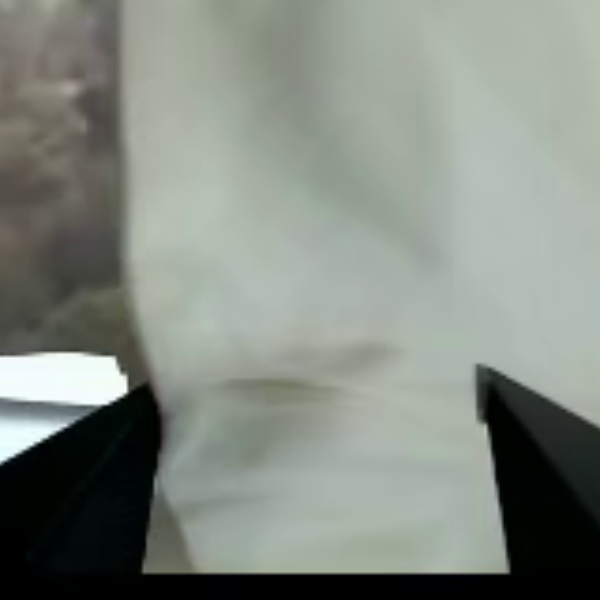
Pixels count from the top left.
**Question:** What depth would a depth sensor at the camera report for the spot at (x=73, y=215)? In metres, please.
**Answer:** 0.165 meters

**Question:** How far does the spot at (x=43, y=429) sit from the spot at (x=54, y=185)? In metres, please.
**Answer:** 0.054 meters

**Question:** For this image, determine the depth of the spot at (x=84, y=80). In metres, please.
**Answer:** 0.154 meters

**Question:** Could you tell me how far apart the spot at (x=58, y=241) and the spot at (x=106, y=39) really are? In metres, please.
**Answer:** 0.039 meters

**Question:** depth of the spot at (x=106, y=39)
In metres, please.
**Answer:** 0.152 meters

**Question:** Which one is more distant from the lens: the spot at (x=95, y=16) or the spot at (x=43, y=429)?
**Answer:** the spot at (x=43, y=429)

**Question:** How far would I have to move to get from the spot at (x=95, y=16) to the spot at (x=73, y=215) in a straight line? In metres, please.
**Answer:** 0.036 meters

